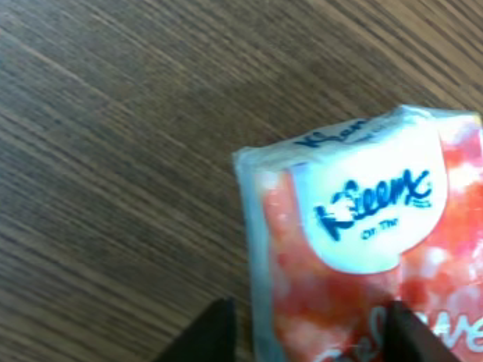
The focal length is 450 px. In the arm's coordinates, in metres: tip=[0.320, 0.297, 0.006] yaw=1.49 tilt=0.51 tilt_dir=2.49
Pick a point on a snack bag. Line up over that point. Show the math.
Snack bag: pixel (366, 199)
Where the gripper would land: (307, 322)
Offset right in the image: about 0.007 m
Offset up in the image: about 0.028 m
Image right, in the arm's axes = (cos(yaw), sin(yaw)) = (cos(1.49), sin(1.49)) = (0.081, 0.997)
Image up, in the arm's axes = (-sin(yaw), cos(yaw)) = (-0.997, 0.081)
Move = offset right * image right + offset up * image up = 0.007 * (0.081, 0.997) + 0.028 * (-0.997, 0.081) = (-0.027, 0.009) m
Goal = tip + move = (0.320, 0.297) + (-0.027, 0.009) = (0.293, 0.306) m
Distance to move = sqrt((-0.027)^2 + 0.009^2) = 0.028 m
Lined up already (within 0.02 m)? 0.028 >= 0.02, so no
